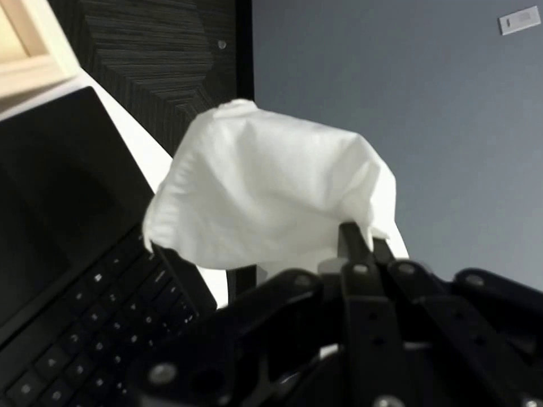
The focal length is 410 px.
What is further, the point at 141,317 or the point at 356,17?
the point at 356,17

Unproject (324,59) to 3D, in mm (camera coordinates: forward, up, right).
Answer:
(1639, 570, 210)

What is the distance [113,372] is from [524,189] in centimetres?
137.9

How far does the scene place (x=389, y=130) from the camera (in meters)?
1.515

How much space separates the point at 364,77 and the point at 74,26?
0.981 meters

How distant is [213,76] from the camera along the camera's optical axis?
1.627 metres

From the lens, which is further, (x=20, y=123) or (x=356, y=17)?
(x=356, y=17)

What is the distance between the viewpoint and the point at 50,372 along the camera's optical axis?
0.838ft

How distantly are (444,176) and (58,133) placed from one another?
1357 millimetres

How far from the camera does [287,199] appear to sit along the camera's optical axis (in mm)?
168

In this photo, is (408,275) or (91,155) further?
(91,155)

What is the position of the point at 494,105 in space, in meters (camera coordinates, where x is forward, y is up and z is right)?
(1.354, 0.322, 0.736)

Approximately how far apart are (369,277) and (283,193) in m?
0.058

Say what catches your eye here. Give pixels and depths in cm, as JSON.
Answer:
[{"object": "napkin", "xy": [267, 192], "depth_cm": 16.9}]

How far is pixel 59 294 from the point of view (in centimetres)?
27.1

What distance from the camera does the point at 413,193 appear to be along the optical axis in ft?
4.825

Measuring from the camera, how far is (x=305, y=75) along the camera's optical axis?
5.489 feet

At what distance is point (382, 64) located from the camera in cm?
153.4
